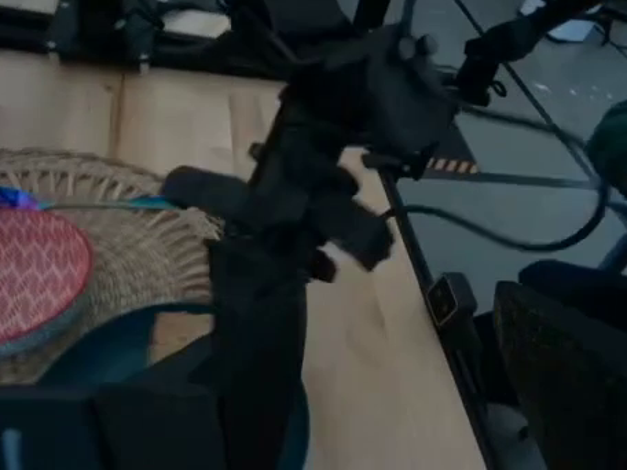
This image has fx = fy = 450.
Along where the gripper points, the separation between its tips and the bowl at x=7, y=257 is 212 mm.
Taken left-right from the claw, the bowl at x=7, y=257 is located 286 mm to the left.
